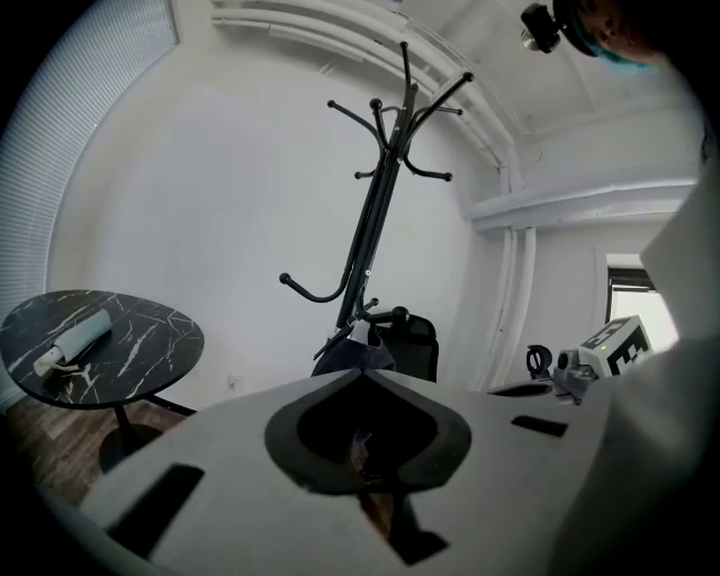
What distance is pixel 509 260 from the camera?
1.144 metres

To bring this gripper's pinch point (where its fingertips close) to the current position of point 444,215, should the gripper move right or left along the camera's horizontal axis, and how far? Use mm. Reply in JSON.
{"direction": "right", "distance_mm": 689}

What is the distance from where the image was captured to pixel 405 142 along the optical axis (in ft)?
0.982

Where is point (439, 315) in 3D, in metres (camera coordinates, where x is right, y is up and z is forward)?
(0.640, -0.231, 1.286)

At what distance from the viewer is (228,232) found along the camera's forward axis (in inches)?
28.17

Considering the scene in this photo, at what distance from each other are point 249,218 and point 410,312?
114.5 cm

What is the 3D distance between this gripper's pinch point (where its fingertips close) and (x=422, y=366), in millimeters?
1059

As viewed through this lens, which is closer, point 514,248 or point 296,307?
point 296,307

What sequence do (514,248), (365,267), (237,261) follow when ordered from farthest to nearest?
(514,248)
(237,261)
(365,267)

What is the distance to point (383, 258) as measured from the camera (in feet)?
3.463

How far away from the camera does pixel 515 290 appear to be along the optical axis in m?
1.064

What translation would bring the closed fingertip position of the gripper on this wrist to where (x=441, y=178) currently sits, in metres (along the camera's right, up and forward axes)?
(0.176, 0.299, 0.213)

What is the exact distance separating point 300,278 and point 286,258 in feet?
0.430

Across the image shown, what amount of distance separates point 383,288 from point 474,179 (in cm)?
157.4

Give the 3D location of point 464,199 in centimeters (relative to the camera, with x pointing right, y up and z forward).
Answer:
(97.4, 81.9, 134.1)

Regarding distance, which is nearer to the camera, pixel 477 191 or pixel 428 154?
pixel 428 154

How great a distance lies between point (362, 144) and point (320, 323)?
1.184 metres

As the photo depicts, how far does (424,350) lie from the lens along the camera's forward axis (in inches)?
40.02

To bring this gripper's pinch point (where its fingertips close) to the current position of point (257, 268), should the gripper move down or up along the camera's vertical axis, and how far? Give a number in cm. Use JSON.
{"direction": "up", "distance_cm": 14.9}

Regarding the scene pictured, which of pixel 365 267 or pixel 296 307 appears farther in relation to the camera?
pixel 296 307

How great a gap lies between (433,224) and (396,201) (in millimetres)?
361

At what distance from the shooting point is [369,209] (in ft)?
1.010

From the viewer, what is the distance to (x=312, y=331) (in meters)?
0.911

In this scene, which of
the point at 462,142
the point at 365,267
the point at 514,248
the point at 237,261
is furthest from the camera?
the point at 462,142

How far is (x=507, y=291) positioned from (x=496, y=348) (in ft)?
1.494

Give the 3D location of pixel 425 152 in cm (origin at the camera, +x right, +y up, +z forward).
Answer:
(54.7, 112.1, 114.1)

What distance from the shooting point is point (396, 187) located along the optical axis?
1058 mm
